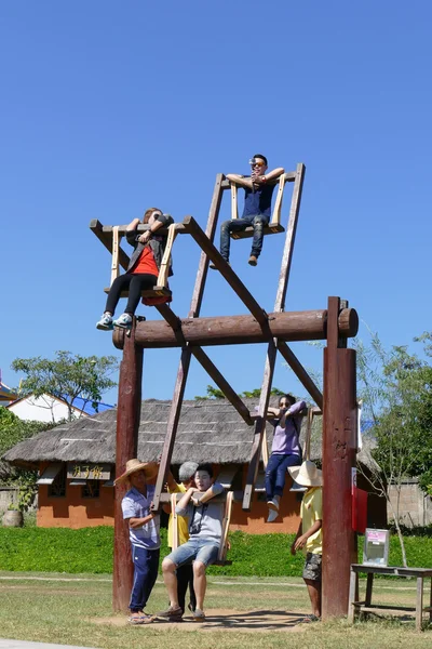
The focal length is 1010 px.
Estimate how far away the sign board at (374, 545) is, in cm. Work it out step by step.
Edges: (376, 528), (376, 566)
Real span ≈ 38.9 cm
Apparent span = 566 - 528 = 38 px
Distance from the camera = focal length * real span / apparent span = 1010 * 38.9 / 38 = 1033.9 cm
